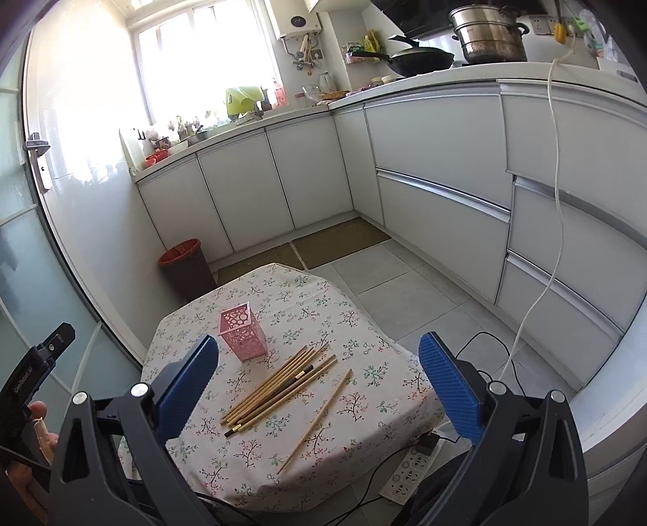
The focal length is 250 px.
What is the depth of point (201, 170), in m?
1.165
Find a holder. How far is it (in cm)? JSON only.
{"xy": [243, 333], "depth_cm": 47.7}
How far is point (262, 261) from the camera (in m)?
1.439
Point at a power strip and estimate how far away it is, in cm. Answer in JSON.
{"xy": [410, 469], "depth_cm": 39.6}
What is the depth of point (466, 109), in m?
0.457
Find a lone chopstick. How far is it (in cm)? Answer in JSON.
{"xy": [315, 421], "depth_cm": 36.0}
